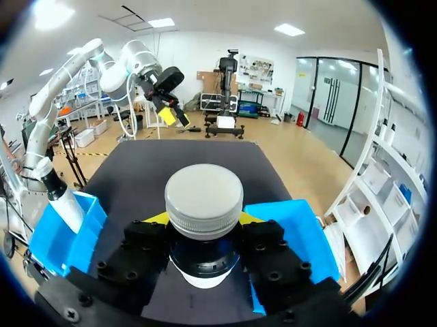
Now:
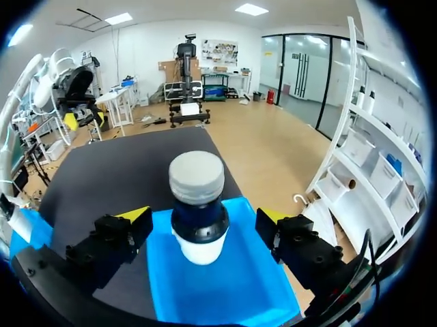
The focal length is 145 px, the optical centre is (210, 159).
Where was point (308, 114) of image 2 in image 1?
[334, 140]
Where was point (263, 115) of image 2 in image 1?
[292, 137]
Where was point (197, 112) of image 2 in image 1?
[232, 126]
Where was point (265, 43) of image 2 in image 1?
[299, 65]
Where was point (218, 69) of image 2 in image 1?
[254, 86]
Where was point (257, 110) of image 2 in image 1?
[286, 131]
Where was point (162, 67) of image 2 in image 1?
[200, 77]
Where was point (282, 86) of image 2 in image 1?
[312, 110]
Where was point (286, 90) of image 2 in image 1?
[315, 114]
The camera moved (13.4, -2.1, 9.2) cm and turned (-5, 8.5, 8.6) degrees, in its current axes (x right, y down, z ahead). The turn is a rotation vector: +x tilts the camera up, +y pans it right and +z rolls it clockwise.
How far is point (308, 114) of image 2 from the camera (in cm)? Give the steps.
Same point in image 1: (334, 140)
Lens distortion: too large to triangulate
Depth by eye ≈ 270.6 cm
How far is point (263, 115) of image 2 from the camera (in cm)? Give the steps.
Same point in image 1: (292, 137)
Lens distortion: too large to triangulate
Depth by eye ≈ 287.3 cm
